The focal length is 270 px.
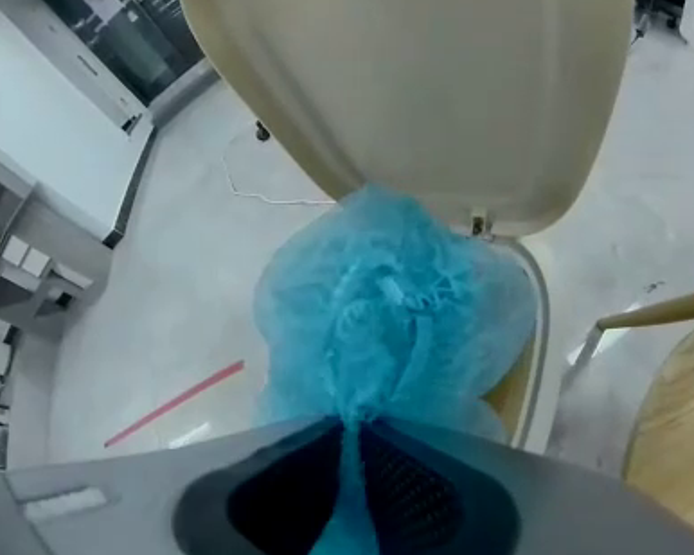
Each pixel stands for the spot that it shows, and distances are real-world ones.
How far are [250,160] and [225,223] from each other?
1.310 feet

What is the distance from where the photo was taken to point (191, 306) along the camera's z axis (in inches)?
37.02

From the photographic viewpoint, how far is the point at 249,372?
0.710m

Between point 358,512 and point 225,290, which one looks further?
point 225,290

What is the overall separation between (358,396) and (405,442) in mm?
28

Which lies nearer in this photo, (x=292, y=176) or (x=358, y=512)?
(x=358, y=512)

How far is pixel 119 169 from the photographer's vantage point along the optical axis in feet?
6.265

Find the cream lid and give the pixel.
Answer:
(416, 13)

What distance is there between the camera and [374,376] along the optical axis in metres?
0.104

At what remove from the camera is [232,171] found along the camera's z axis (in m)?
1.295

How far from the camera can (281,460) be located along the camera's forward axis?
68 millimetres

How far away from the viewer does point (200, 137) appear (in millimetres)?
1856

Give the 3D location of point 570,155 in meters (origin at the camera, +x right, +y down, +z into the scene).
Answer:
(0.105, -0.058, 0.100)

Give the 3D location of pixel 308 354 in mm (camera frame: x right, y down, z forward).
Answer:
(-17, 34, 115)

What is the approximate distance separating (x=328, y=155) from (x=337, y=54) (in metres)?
0.081

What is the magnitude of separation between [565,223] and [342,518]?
2.421ft

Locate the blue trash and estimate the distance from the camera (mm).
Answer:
(378,304), 108 mm

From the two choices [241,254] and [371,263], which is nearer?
[371,263]

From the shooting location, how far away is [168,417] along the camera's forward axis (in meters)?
0.752
